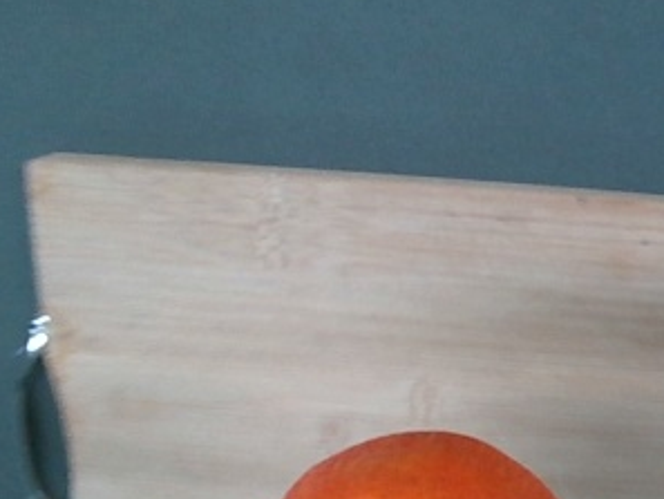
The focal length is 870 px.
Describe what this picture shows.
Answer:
A light wooden board with a metal fitting on its left side lies on a dark blue-green surface, with a rounded orange object partly visible at the bottom.
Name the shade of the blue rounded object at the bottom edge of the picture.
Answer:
It's orange, not blue
So how far away from us is the surface at <260, 92> in this picture? Roughly is fine.
Answer:
0.33 m
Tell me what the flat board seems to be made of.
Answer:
Wood, probably bamboo
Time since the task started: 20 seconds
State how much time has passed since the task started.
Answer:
20 seconds have passed since the task started.
